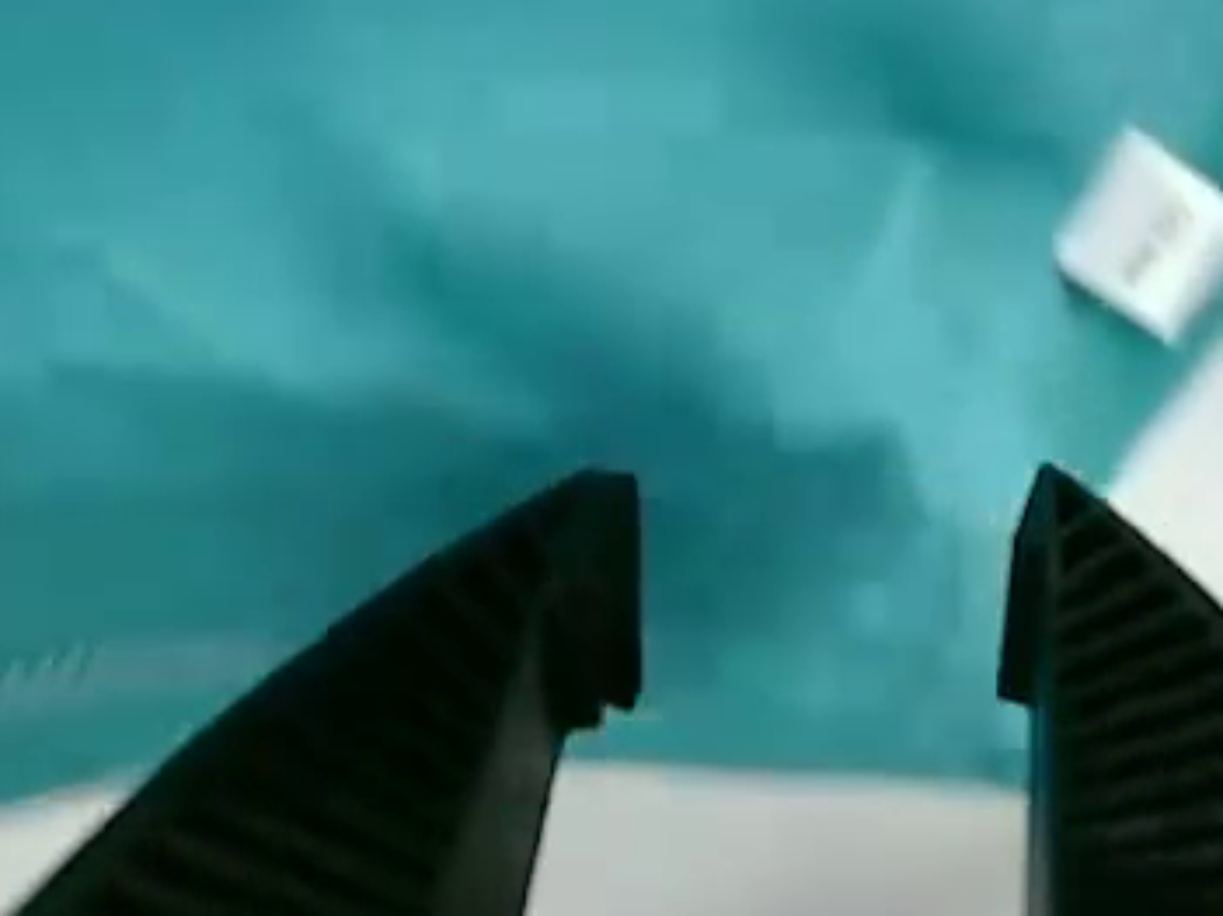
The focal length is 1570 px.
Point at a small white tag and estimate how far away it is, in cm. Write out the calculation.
Pixel: (1155, 235)
Opposite edges: (1105, 307), (1196, 171)
Size in pixels = √((1196 − 1105)² + (307 − 171)²) = 164 px
Real size ≈ 1.7 cm
Depth = focal length × real size ÷ size in pixels = 1570 × 1.7 ÷ 164 = 16.3 cm
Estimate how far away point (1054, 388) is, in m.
0.170
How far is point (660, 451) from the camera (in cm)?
16.4
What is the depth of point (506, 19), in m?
0.141
